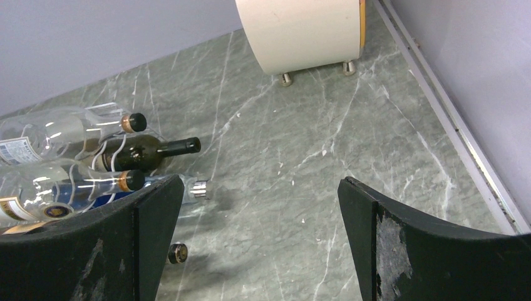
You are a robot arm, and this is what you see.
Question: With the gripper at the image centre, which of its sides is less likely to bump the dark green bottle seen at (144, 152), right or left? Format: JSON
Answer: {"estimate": "right"}

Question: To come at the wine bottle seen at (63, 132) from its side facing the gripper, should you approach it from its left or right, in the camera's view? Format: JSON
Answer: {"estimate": "right"}

